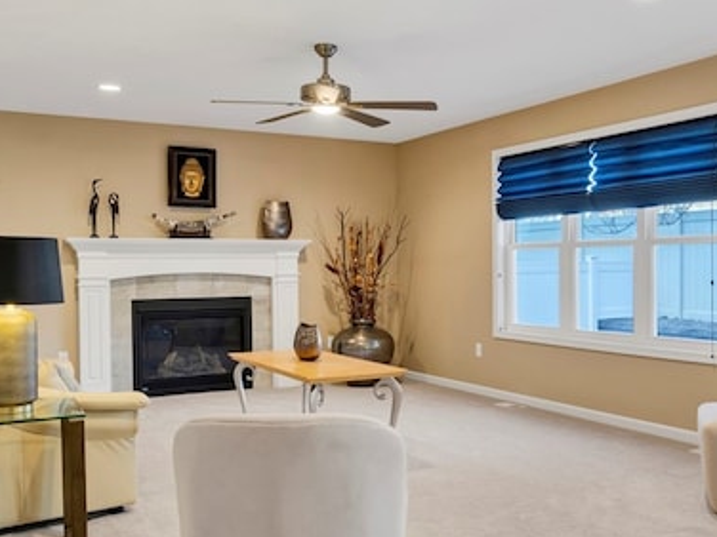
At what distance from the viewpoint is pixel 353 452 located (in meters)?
2.10

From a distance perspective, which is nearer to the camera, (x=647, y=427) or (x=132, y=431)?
(x=132, y=431)

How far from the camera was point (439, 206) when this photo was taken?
306 inches

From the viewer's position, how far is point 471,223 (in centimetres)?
725

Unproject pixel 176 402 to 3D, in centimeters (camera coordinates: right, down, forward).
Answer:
(-150, 113, 703)

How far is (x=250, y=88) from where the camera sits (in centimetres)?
604

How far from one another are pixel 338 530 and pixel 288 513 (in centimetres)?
14

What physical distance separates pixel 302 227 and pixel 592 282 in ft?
10.4

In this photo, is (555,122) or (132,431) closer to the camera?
(132,431)

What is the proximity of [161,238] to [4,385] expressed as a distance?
415 centimetres

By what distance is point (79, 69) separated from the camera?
558 centimetres

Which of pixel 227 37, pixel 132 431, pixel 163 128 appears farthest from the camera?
pixel 163 128

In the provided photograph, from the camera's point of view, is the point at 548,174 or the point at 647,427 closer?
the point at 647,427

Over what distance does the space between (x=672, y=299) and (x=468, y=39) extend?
7.27ft

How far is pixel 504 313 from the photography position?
22.6 ft

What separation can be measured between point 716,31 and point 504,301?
10.1 feet

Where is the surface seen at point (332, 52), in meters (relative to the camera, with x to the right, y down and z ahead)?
(-0.14, -1.27, 4.87)

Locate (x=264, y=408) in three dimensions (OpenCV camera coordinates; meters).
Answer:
(-0.74, 1.12, 6.66)

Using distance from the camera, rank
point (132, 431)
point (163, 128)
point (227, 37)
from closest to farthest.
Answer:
point (132, 431) < point (227, 37) < point (163, 128)

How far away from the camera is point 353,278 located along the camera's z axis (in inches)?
319

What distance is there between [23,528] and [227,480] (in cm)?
212

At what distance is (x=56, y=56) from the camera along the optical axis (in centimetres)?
525

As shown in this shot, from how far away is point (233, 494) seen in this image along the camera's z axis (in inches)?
83.0
